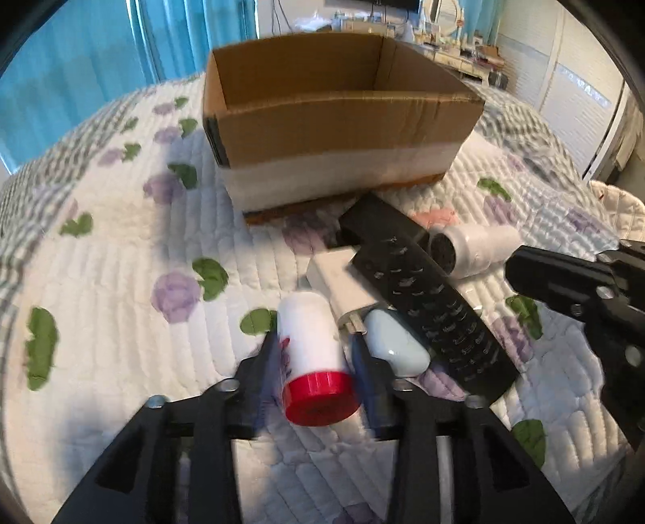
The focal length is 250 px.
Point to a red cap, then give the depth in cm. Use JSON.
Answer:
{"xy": [320, 399], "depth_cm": 8.7}

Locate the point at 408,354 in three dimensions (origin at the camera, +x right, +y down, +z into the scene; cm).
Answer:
(5.0, 4.3, 12.1)

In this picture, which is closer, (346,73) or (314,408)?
(314,408)

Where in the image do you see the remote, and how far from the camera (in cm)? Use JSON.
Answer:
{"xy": [427, 302], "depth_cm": 12.7}

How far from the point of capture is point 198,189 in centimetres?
20.4

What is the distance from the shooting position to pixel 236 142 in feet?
0.391

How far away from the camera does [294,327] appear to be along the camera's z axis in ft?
0.369

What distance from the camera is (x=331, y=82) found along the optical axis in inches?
9.51

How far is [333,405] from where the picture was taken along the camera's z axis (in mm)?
91

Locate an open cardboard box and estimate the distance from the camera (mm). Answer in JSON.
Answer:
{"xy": [343, 133], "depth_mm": 136}

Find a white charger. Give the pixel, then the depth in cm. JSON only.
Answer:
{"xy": [343, 278], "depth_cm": 14.7}

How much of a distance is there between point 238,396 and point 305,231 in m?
0.139

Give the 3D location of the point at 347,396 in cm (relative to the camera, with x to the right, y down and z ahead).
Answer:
(1.2, 4.9, 8.9)

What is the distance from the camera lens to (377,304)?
0.139 metres

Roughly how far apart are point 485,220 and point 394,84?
7.63 inches

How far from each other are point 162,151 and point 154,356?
223mm

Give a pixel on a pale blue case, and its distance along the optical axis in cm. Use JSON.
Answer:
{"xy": [397, 343], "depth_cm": 12.3}

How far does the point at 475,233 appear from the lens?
15.0cm

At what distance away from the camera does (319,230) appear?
0.189 m

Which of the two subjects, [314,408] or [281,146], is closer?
[314,408]

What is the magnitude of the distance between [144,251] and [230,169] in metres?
0.108

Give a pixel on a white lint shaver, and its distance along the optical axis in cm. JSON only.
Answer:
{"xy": [472, 250], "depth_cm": 14.5}

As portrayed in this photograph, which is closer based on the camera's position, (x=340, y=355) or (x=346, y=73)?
(x=340, y=355)
